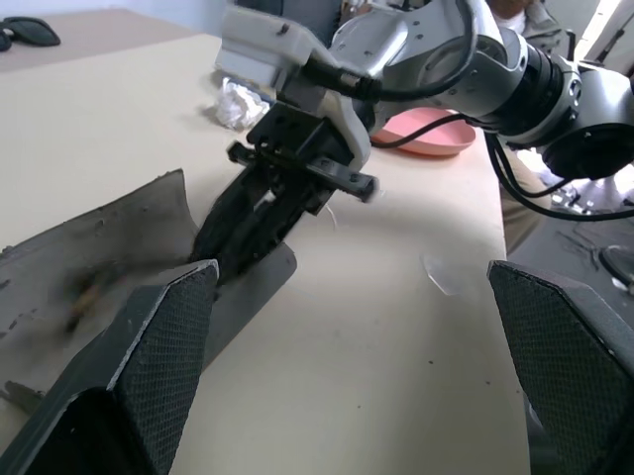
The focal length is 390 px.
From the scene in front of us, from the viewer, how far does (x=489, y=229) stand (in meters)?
0.391

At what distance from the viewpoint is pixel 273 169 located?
21.9 centimetres

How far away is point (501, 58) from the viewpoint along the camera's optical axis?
0.239m

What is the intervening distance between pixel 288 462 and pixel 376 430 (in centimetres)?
4.9

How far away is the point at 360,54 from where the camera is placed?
225 mm

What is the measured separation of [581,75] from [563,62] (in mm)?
23

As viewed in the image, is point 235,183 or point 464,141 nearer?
point 235,183

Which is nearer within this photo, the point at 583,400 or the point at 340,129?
the point at 583,400

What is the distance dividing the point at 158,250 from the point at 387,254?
0.176 m

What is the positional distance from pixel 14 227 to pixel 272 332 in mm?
183

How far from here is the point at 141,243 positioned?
0.249 metres

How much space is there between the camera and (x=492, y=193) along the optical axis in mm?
462

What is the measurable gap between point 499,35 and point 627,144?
12.6 cm

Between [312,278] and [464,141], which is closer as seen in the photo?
[312,278]

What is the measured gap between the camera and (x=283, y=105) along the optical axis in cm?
22.1

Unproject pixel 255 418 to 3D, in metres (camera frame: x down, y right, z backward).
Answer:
(0.090, -0.031, -0.194)

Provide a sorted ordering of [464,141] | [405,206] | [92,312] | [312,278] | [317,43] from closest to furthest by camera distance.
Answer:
[317,43] → [92,312] → [312,278] → [405,206] → [464,141]

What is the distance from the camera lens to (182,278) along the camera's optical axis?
8.3 cm

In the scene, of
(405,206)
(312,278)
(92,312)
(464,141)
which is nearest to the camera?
(92,312)

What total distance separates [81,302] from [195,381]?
16.7 cm

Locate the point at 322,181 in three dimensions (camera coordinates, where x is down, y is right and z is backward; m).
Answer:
(-0.031, 0.003, -0.208)

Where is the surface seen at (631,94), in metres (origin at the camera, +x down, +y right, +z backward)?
(-0.102, 0.221, -0.270)

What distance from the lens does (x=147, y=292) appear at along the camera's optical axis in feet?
0.248
